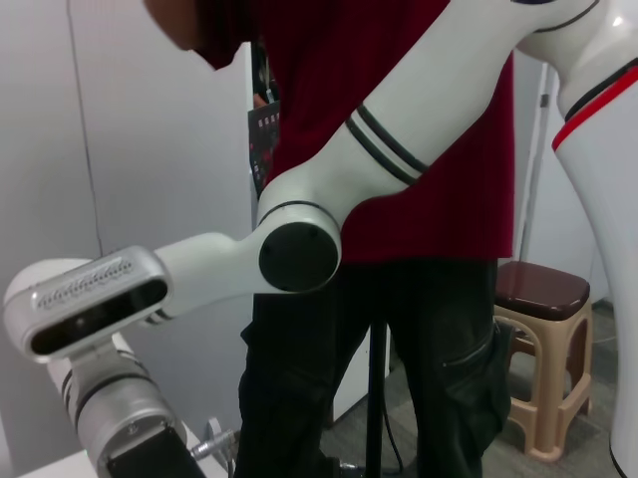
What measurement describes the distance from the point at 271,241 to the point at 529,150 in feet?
5.64

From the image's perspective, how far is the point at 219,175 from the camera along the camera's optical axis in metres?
1.48

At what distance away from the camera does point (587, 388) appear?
182.4 centimetres

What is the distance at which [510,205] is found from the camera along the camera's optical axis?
0.87 meters

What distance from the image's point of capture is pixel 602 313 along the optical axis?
2.54 m

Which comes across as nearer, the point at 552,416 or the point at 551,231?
the point at 552,416

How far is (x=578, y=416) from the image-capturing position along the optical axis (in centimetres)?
190.8

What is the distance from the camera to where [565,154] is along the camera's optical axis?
0.37m

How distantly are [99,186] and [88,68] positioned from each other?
240 millimetres

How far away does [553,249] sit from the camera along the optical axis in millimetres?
2242

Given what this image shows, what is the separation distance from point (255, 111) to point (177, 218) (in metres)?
0.40

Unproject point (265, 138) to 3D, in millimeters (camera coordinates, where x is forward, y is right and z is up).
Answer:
(1696, -131, 289)

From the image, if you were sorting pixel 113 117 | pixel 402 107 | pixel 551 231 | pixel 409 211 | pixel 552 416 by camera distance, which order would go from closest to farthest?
pixel 402 107 → pixel 409 211 → pixel 113 117 → pixel 552 416 → pixel 551 231

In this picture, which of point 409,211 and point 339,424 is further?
point 339,424

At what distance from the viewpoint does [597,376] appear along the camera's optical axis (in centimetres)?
210.7

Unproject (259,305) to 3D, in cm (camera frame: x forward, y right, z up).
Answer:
(97.4, -8.5, -10.2)

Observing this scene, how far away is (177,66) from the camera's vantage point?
4.303 feet

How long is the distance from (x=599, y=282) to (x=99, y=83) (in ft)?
6.98

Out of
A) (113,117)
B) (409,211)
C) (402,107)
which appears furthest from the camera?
(113,117)

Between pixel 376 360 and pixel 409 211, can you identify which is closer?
pixel 409 211

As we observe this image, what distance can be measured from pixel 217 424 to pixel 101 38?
1.09 metres

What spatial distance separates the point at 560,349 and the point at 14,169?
1.39 metres

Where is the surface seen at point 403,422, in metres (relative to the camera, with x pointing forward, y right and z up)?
(1.916, 0.285, -0.568)
